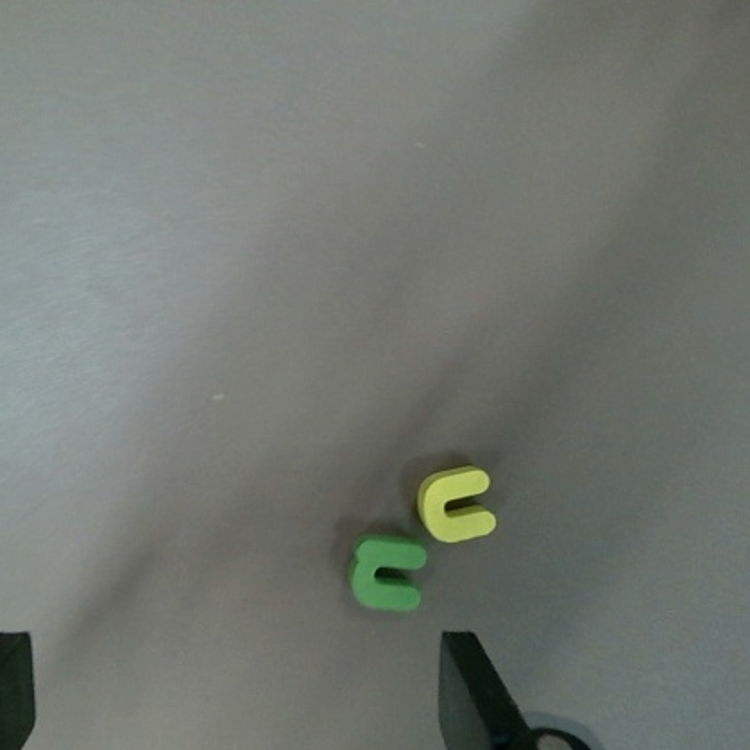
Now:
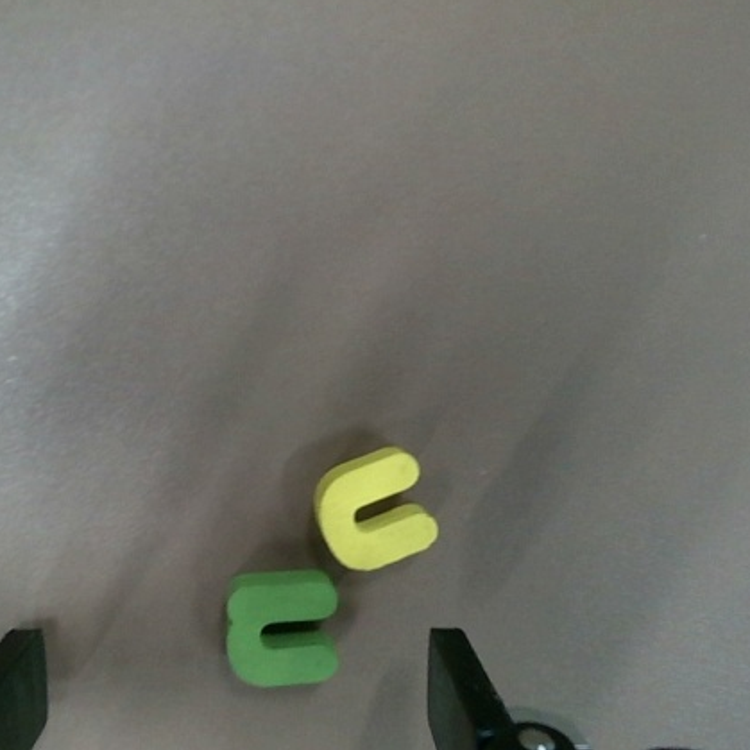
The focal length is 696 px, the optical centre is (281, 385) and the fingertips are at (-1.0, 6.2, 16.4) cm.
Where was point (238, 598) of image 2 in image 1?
[363, 547]
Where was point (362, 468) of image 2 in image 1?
[453, 476]
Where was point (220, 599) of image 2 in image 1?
[350, 546]
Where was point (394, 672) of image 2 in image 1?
[455, 613]
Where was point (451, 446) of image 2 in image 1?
[511, 471]
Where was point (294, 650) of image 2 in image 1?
[394, 587]
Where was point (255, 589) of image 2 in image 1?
[375, 543]
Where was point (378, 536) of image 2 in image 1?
[458, 521]
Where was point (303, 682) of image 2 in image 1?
[397, 609]
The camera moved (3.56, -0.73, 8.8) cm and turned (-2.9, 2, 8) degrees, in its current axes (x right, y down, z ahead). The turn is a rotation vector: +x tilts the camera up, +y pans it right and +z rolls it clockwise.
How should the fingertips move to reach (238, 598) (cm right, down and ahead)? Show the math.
Same point in image 1: (363, 547)
Lens distortion: small
Without the rotation = (363, 547) rotated by (2.9, -2, -8) degrees = (357, 499)
Disparity in x = 357 − 238 = 119 px
Pixels from centre = 357 − 281 = 76 px
Depth = (focal length × move right − pixels from centre × move ahead) ÷ disparity = (696 × 3.56 − 76 × 8.8) ÷ 119 = (2477.76 − 668.8) ÷ 119 = 1808.96 ÷ 119 = 15.2 cm
Right of the camera = (x − centre x) × depth ÷ focal length = (238 − 281) × 15.2 ÷ 696 = -0.9 cm
Down from the camera = (y − centre y) × depth ÷ focal length = (598 − 385) × 15.2 ÷ 696 = 4.7 cm
Offset = (right, down, depth) − fingertips = (-0.9, 4.7, 15.2) − (-1.0, 6.2, 16.4) = (0.1, -1.5, -1.2) cm
If I closed now, would that point be between the fingertips? maybe
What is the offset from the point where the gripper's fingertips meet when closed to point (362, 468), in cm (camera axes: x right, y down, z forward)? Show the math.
Same point in image 1: (453, 476)
Lens distortion: small
Without the rotation = (453, 476) rotated by (2.9, -2, -8) degrees = (435, 417)
Disparity in x = 435 − 362 = 73 px
Pixels from centre = 435 − 281 = 154 px
Depth = (focal length × move right − pixels from centre × move ahead) ÷ disparity = (696 × 3.56 − 154 × 8.8) ÷ 73 = (2477.76 − 1355.2) ÷ 73 = 1122.56 ÷ 73 = 15.4 cm
Right of the camera = (x − centre x) × depth ÷ focal length = (362 − 281) × 15.4 ÷ 696 = 1.8 cm
Down from the camera = (y − centre y) × depth ÷ focal length = (468 − 385) × 15.4 ÷ 696 = 1.8 cm
Offset = (right, down, depth) − fingertips = (1.8, 1.8, 15.4) − (-1.0, 6.2, 16.4) = (2.8, -4.4, -1.0) cm
If I closed now, would that point be between the fingertips? no
